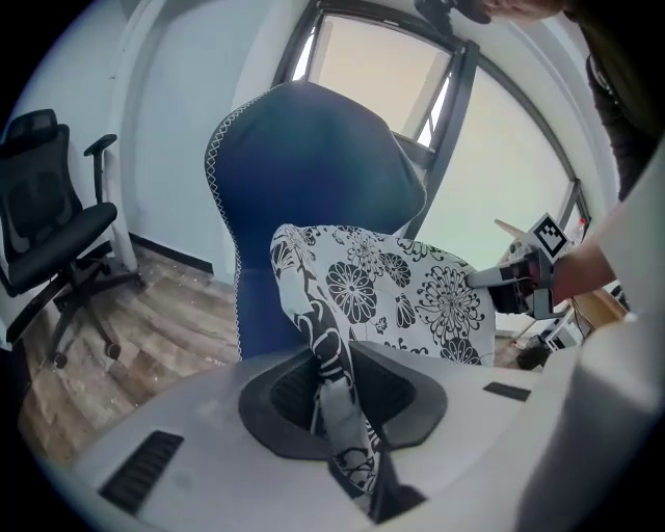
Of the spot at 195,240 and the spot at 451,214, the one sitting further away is the spot at 451,214.
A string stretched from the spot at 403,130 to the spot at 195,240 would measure 53.3 inches.
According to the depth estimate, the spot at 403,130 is 30.2 inches from the camera.
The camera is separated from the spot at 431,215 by 32.9 inches.
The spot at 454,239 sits 35.6 inches from the camera.
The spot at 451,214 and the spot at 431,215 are 5.7 inches apart.
